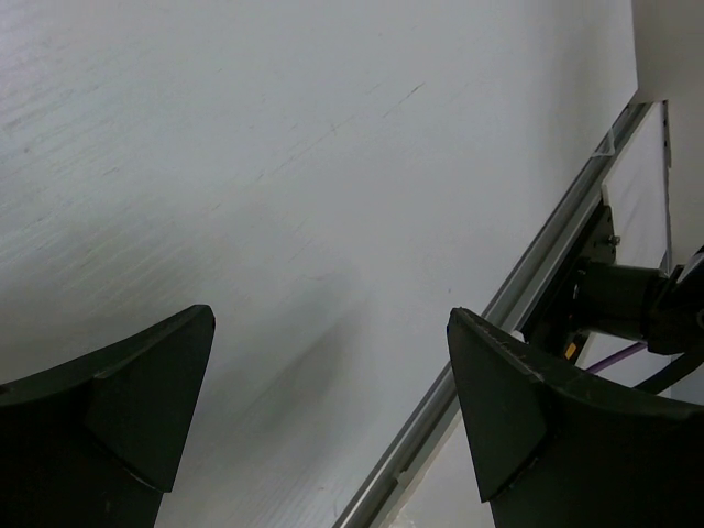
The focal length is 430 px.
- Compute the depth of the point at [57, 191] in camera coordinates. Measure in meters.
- It's roughly 0.124 meters from the lens.
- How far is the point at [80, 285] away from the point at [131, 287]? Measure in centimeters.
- About 1.5 centimeters.
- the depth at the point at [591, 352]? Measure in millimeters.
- I'd say 434 millimeters.
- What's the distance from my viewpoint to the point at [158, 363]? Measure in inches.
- It's 4.3 inches away.
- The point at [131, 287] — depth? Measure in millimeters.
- 141 millimeters, roughly.
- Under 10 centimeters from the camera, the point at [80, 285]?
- nope
